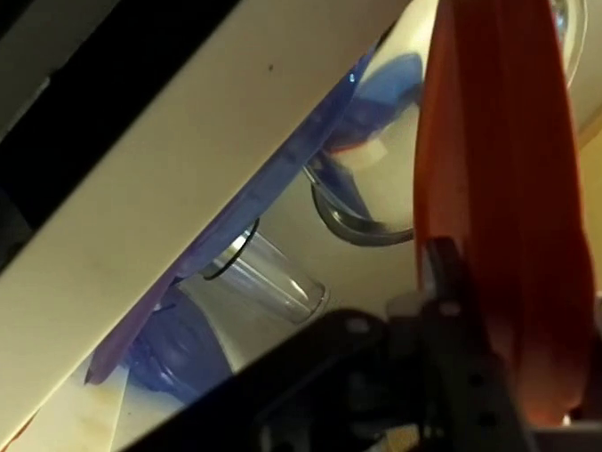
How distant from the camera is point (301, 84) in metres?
0.219

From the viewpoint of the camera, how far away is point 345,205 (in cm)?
55.4

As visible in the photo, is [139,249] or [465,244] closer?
[465,244]

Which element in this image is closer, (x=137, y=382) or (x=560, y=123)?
(x=560, y=123)

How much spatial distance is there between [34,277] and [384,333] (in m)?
0.153

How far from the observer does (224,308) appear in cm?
95.5

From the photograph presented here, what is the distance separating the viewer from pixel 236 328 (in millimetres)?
969

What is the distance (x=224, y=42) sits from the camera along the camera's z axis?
0.211m

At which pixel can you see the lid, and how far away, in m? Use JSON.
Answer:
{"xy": [509, 121], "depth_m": 0.126}

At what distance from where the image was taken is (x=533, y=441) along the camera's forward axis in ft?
0.275

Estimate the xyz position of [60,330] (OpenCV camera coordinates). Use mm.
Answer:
(-84, 37, 239)

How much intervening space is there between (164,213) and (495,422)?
16.1 cm

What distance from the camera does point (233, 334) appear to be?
3.184 ft

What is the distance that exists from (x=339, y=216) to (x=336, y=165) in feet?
0.186

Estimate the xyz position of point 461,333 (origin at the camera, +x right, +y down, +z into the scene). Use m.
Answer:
(0.029, 0.020, 0.118)

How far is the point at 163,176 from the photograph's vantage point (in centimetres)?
22.3

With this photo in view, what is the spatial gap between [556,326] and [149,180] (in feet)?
0.484

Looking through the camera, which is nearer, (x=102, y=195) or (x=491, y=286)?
(x=491, y=286)
